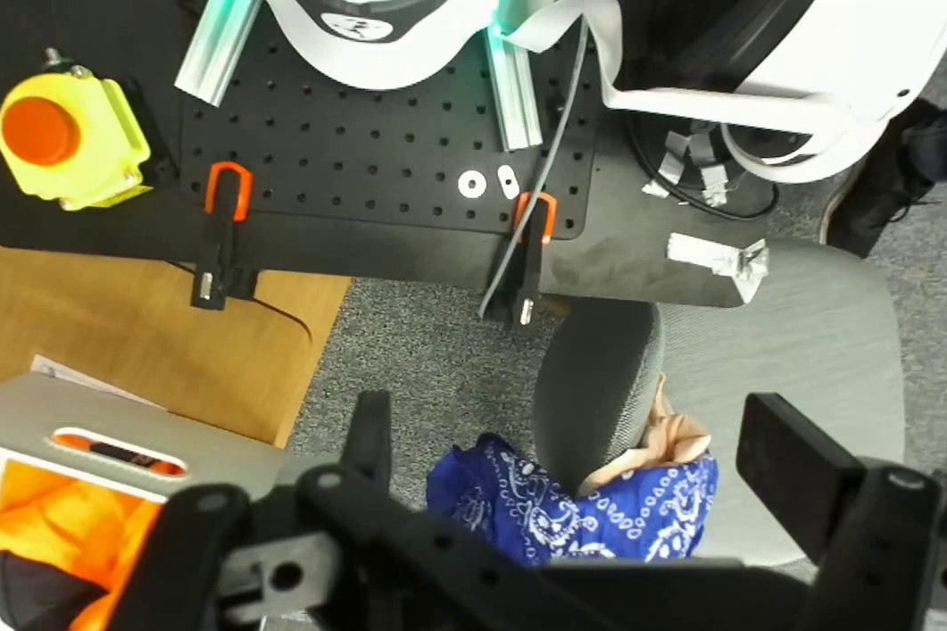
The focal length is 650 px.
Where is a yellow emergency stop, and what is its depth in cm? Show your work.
Position in the image: (67, 132)
Endpoints: (12, 172), (132, 111)
Apparent size = √((132 − 12)² + (172 − 111)²) = 135 px
True size ≈ 8.3 cm
Distance = focal length × true size ÷ apparent size = 650 × 8.3 ÷ 135 = 40.0 cm
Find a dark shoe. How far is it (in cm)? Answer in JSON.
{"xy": [884, 188], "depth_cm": 123.4}
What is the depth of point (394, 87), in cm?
45.5
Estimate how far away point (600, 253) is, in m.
0.519
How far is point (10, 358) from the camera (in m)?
0.599
